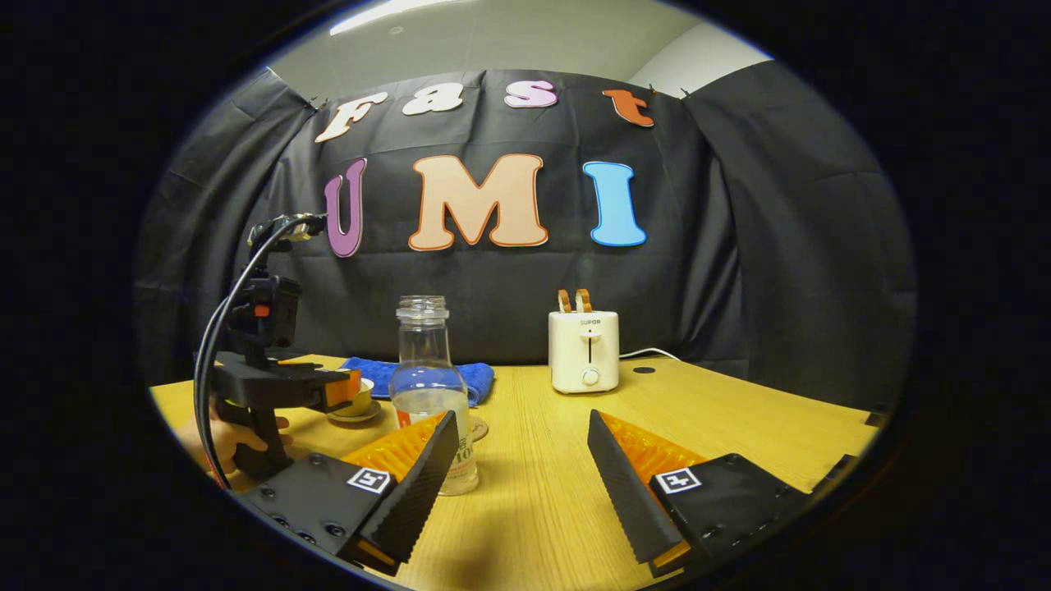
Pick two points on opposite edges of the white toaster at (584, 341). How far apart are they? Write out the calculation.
Actual size ≈ 12.9 cm
Endpoints: (548, 341), (618, 341)
Apparent size = 618 - 548 = 70 px
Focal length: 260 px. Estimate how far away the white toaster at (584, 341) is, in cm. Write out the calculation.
Depth = focal length * actual size / apparent size = 260 * 12.9 / 70 = 47.9 cm
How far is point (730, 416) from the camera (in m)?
0.27
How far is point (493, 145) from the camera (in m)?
0.66
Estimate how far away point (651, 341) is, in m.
0.70
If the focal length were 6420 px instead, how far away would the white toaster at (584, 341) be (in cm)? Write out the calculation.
Depth = focal length * actual size / apparent size = 6420 * 12.9 / 70 = 1183.1 cm
